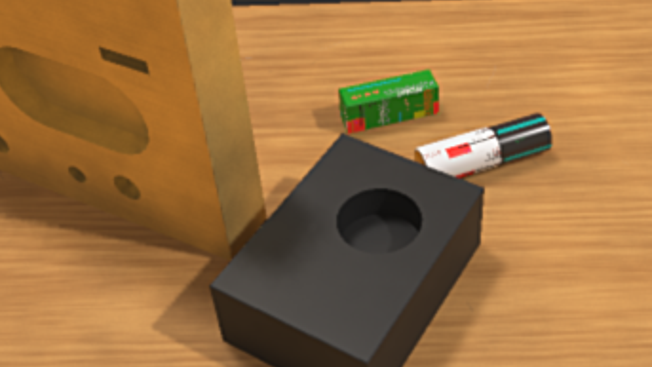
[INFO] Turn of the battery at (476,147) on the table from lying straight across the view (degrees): 19 deg
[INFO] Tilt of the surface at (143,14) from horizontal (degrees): 90 deg
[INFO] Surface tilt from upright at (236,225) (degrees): 0 deg
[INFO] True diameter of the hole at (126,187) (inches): 0.6 inches
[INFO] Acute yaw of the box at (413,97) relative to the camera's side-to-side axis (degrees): 14 deg
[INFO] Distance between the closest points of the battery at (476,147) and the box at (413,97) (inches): 1.3 inches
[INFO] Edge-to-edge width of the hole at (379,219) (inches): 1.5 inches
